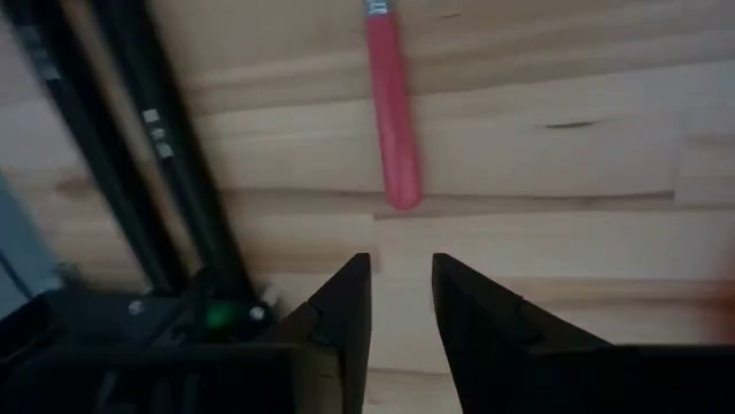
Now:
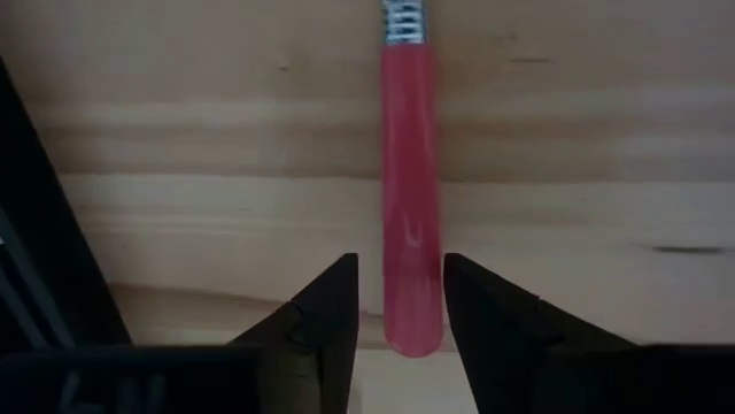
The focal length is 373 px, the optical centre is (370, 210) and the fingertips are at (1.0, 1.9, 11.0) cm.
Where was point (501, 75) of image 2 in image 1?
[437, 26]
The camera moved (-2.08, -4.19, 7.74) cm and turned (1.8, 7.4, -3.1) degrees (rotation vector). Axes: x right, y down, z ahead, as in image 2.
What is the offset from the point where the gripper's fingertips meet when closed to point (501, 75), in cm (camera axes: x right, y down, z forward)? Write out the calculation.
Same point in image 1: (437, 26)
Lens distortion: small
Corrected for the turn = (437, 26) rotated by (-1.8, -7.4, 3.1) degrees = (397, 46)
Disparity in x = 397 − 501 = -104 px
Pixels from centre = 397 − 370 = 27 px
Depth = (focal length × move right − pixels from centre × move ahead) / disparity = (373 × (-2.08) − 27 × 7.74) / (-104) = (-775.84 − 208.98) / (-104) = -984.82 / (-104) = 9.5 cm
Right of the camera = (x − centre x) × depth / focal length = (501 − 370) × 9.5 / 373 = 3.3 cm
Down from the camera = (y − centre y) × depth / focal length = (75 − 210) × 9.5 / 373 = -3.4 cm
From the fingertips = (right, down, depth) − fingertips = (3.3, -3.4, 9.5) − (1.0, 1.9, 11.0) = (2.3, -5.3, -1.5) cm
Between the fingers? no
